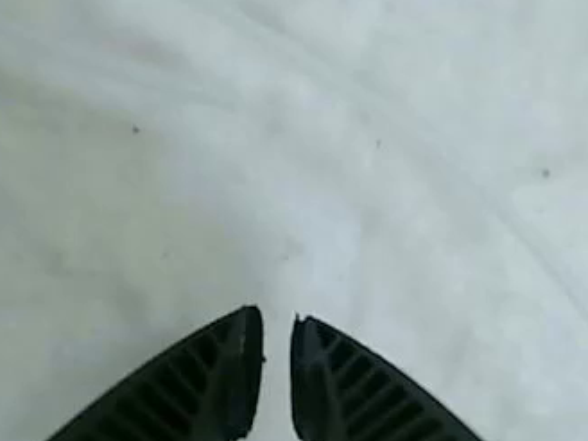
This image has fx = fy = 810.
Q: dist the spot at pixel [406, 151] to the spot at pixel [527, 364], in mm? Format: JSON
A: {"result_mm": 51}
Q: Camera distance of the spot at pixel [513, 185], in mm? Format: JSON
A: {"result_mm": 161}
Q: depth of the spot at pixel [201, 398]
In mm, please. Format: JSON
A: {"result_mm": 116}
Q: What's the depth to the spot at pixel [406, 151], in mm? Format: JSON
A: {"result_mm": 156}
